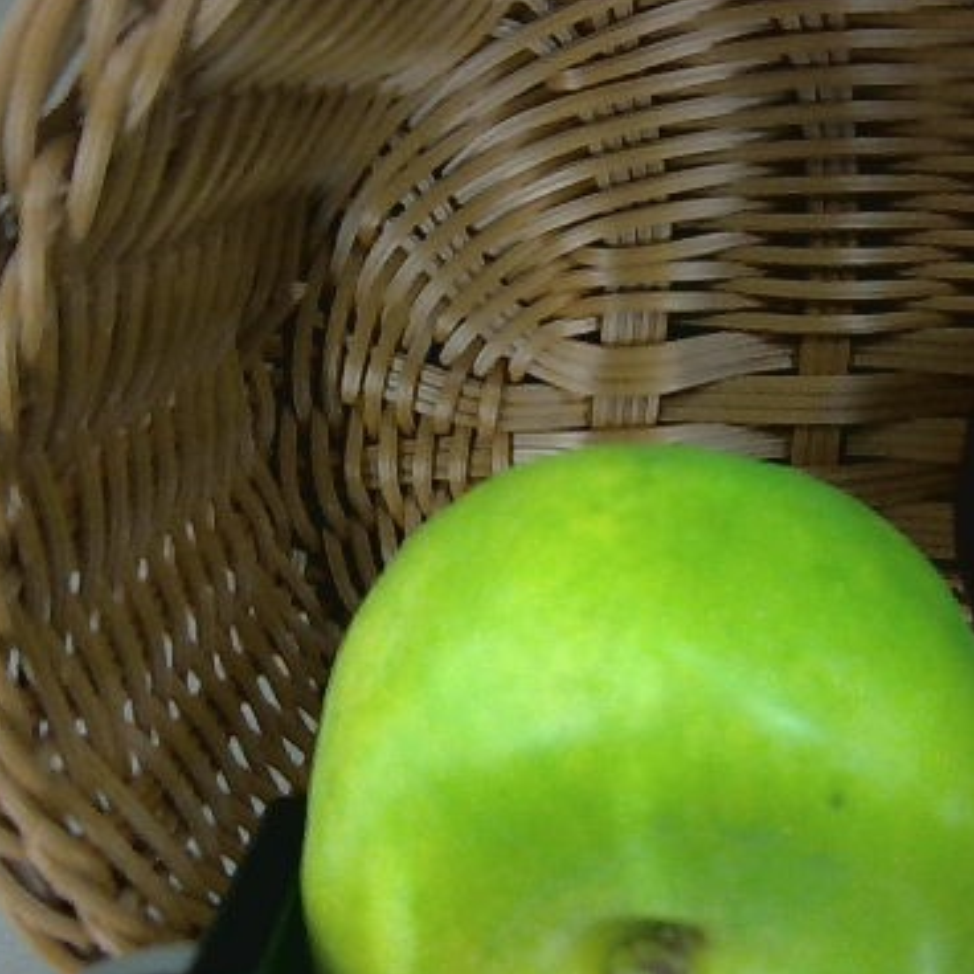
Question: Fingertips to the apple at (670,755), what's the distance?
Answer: Roughly 4 cm

